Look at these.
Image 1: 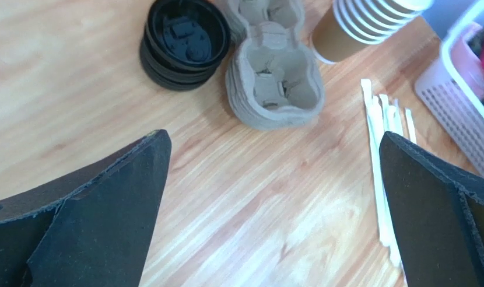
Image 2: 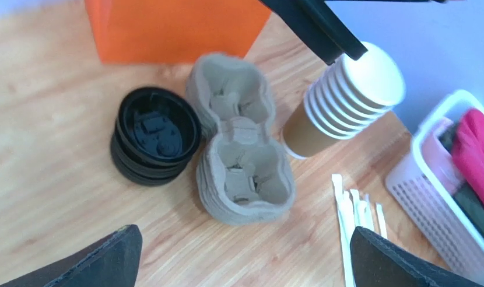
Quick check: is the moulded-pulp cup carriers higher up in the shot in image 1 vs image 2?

Yes.

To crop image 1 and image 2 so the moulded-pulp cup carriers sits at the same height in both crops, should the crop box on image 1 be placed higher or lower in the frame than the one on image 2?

Higher.

